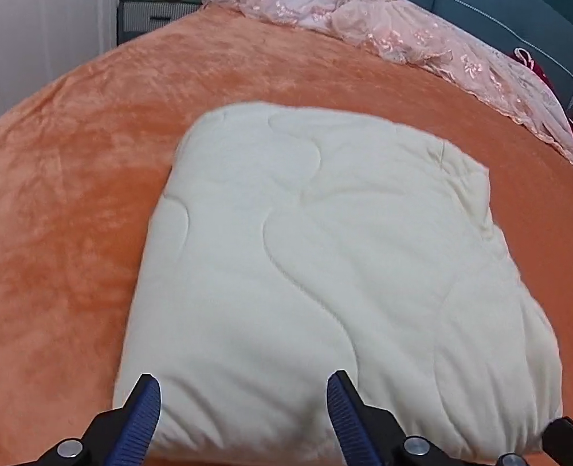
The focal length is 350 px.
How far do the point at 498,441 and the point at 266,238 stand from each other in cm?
14.8

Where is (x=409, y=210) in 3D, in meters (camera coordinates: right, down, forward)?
(0.070, -0.014, 0.193)

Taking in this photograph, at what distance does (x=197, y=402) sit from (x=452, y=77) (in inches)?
51.96

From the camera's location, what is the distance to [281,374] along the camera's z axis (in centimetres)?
12.5

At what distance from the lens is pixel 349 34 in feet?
3.44

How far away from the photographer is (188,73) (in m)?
0.56

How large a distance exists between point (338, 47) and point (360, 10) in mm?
254

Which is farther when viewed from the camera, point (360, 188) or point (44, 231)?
point (44, 231)

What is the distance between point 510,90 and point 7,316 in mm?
1544

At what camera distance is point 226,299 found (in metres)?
0.14

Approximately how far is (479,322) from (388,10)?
1327 mm

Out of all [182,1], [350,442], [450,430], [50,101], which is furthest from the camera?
[182,1]

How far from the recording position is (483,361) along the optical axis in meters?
0.13

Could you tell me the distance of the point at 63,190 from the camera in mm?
296

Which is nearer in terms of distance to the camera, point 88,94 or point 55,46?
point 88,94

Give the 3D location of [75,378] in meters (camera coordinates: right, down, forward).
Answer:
(-0.135, 0.091, 0.183)

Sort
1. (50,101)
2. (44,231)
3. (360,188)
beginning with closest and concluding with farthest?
(360,188) < (44,231) < (50,101)

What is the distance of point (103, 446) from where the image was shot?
6.3cm

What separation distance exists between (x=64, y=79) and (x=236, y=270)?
1.810ft

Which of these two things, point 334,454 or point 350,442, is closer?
point 350,442

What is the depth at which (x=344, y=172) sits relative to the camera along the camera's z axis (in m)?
0.21

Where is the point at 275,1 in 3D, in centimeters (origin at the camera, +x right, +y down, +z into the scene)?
(-0.7, -81.1, 103.9)

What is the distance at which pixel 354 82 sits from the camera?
0.73m
